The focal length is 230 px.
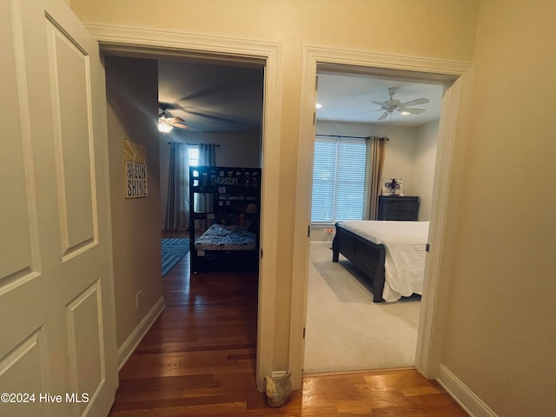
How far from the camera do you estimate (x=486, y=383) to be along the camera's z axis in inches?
51.9

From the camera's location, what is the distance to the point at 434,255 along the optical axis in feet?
5.18

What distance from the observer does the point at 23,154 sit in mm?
747

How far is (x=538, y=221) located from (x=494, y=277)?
0.38m

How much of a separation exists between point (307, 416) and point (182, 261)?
320 centimetres

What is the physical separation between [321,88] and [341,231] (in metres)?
2.22

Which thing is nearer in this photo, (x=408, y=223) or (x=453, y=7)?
(x=453, y=7)

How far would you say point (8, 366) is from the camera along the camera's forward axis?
694mm

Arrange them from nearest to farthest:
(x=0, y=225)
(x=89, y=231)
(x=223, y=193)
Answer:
(x=0, y=225) → (x=89, y=231) → (x=223, y=193)

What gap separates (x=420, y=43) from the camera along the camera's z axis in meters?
1.39

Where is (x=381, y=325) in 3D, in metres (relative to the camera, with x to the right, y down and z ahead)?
(1.02, 1.15, 2.29)

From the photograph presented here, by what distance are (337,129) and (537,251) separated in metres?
4.53

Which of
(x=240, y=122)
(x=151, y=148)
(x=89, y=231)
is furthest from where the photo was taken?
(x=240, y=122)

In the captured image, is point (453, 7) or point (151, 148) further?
point (151, 148)

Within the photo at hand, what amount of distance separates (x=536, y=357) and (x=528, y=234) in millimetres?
577

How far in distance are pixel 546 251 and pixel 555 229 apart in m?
0.11

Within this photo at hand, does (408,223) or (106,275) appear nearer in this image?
(106,275)

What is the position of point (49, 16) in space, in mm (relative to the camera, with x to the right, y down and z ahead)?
(-833, -700, 848)

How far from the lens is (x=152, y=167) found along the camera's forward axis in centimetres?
216

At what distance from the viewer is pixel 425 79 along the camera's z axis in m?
1.48

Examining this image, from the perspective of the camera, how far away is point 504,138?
126cm

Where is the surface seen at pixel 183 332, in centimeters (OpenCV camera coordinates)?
(-84, 111, 208)

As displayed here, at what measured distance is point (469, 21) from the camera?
1.41 m
